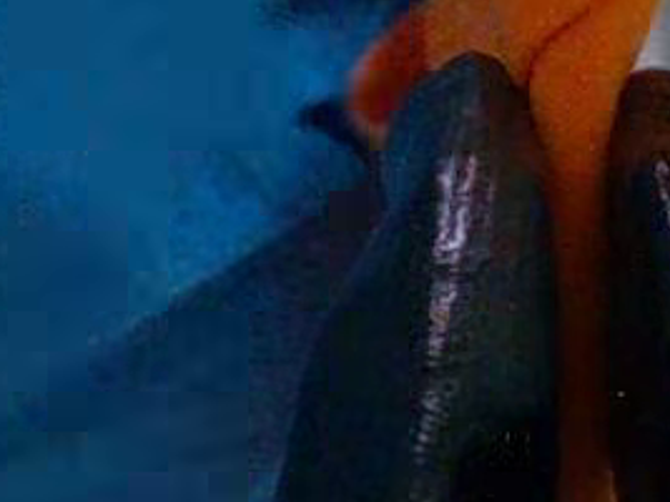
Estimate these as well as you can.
the point at 319,455 depth - 6.3 centimeters.
depth at the point at 623,48 - 8.0 centimeters.
the point at 623,48 ↔ the point at 435,209 distance - 2.4 centimeters.
the point at 626,192 camera depth - 7.5 centimeters.
the point at 508,197 camera distance - 7.1 centimeters.
